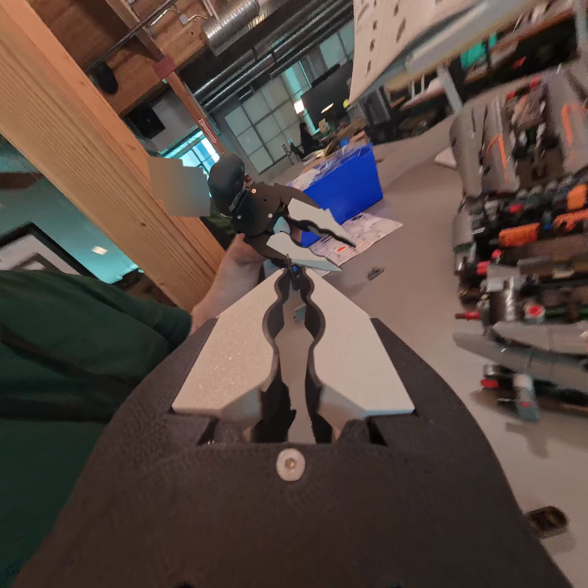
When the wooden post seen at (79, 143) and the booklet seen at (359, 232) are compared by distance to the camera, the closer is the booklet.
Comparing how far the green sleeve seen at (79, 350) and the blue bin seen at (346, 187) are from the camera, the farther is the blue bin.
Between the point at (421, 143) and the point at (428, 90), the one more in the foreground is the point at (421, 143).
Measured from the camera, the point at (183, 33) sits behind the point at (1, 210) by 126 centimeters.
